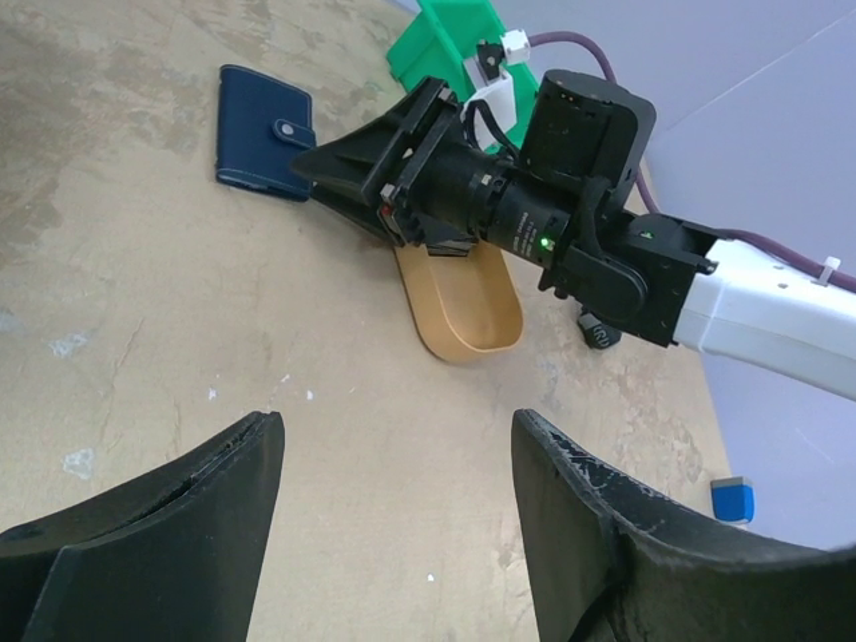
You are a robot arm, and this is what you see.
On which side, left or right, of the fingers is the tan oval tray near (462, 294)?
right
What is the lateral distance, with direction, from the gripper tips to the card holder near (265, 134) (cm)?
11.9 cm to the left
please estimate depth for the card holder
Answer in cm.
45.3 cm
Give me the range from the camera to the tan oval tray. Answer in cm.
54.9 cm
